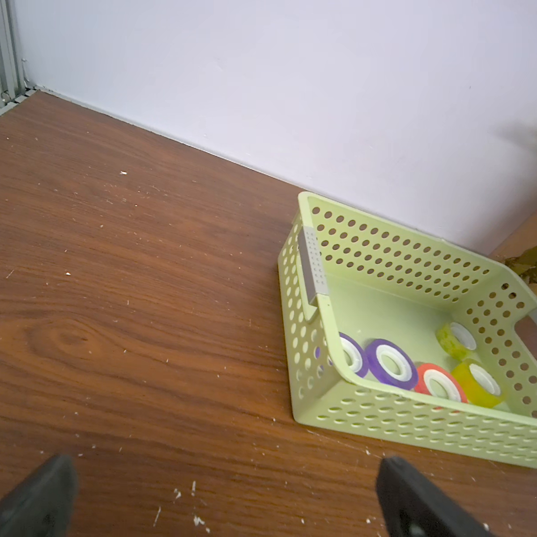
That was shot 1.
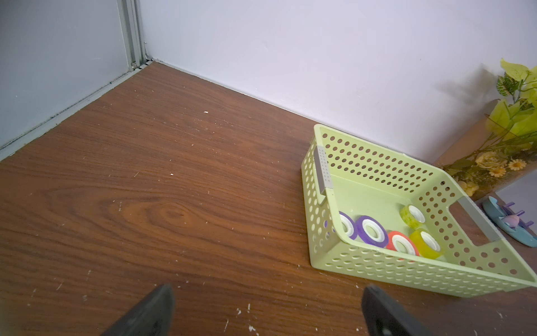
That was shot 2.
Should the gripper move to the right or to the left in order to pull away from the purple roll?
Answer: left
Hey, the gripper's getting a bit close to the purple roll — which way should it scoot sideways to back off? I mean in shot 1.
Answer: left
